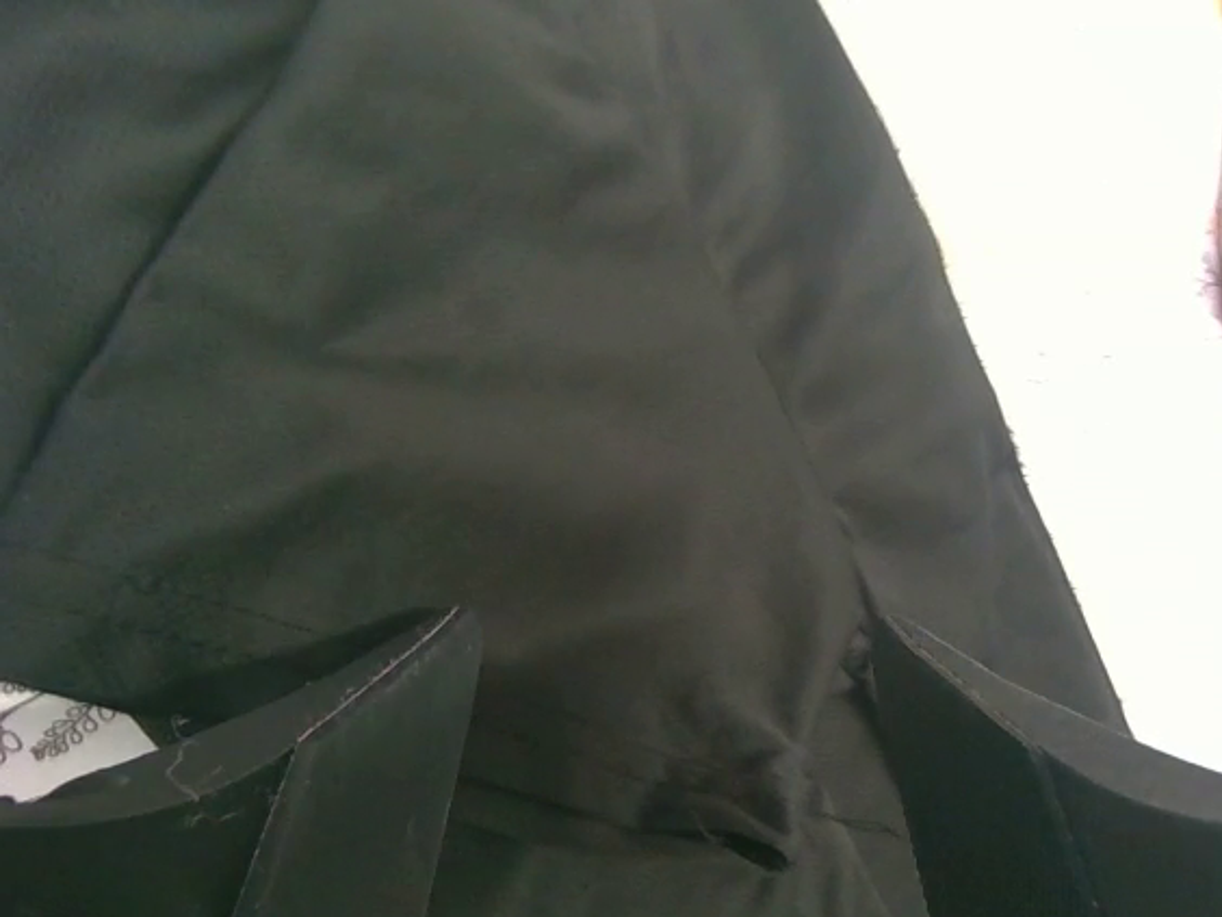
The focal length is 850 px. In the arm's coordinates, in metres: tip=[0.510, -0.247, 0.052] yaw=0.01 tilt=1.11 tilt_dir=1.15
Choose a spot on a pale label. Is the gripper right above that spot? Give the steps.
Pale label: pixel (66, 740)
Going straight down, the gripper lands at: (576, 625)
Gap right in the picture ≈ -0.084 m
Gap up in the picture ≈ -0.014 m
Picture right, in the arm's axes = (cos(yaw), sin(yaw)) = (cos(0.01), sin(0.01)) = (1.000, 0.010)
Picture up, in the arm's axes = (-sin(yaw), cos(yaw)) = (-0.010, 1.000)
Move = gap right × picture right + gap up × picture up = -0.084 × (1.000, 0.010) + (-0.014) × (-0.010, 1.000) = (-0.084, -0.015) m
Goal = tip + move = (0.510, -0.247) + (-0.084, -0.015) = (0.426, -0.262) m
Distance to move = √((-0.084)² + (-0.015)²) = 0.085 m
Lined up (within 0.02 m)? 0.085 ≥ 0.02, so no
